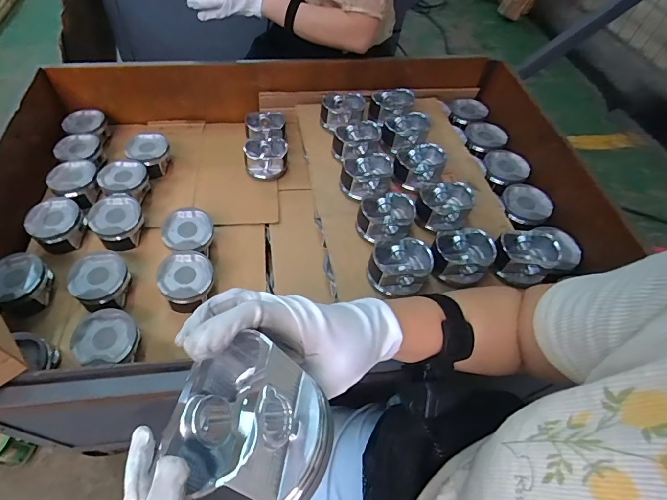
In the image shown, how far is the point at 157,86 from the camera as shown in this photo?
0.863 m

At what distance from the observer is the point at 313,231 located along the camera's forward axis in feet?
2.601

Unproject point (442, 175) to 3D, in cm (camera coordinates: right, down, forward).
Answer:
(21.4, -15.0, 81.3)

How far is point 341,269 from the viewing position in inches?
26.04

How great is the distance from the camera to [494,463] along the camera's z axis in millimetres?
283

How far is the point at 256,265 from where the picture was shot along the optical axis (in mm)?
725

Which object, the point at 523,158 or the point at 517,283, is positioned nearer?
the point at 517,283

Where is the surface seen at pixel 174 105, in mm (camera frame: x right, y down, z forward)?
(-388, -351, 907)

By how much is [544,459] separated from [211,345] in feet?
0.705

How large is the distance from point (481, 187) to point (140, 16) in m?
1.258

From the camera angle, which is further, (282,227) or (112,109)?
(112,109)

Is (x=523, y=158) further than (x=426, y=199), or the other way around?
(x=523, y=158)

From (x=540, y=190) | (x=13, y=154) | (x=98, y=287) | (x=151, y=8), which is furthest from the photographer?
(x=151, y=8)

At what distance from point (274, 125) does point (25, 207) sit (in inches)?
21.82

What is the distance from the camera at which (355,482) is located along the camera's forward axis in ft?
1.638

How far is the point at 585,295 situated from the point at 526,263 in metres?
0.372

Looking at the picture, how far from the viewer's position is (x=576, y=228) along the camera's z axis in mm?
784

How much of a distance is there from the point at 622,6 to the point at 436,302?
1.006m

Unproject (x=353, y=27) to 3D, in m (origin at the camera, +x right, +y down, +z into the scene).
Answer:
(0.038, -0.465, 0.821)

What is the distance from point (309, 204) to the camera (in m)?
0.829

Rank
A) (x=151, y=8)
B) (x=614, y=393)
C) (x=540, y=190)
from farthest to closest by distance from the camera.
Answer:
1. (x=151, y=8)
2. (x=540, y=190)
3. (x=614, y=393)

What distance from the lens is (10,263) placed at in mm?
592

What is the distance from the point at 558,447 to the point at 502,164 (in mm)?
753
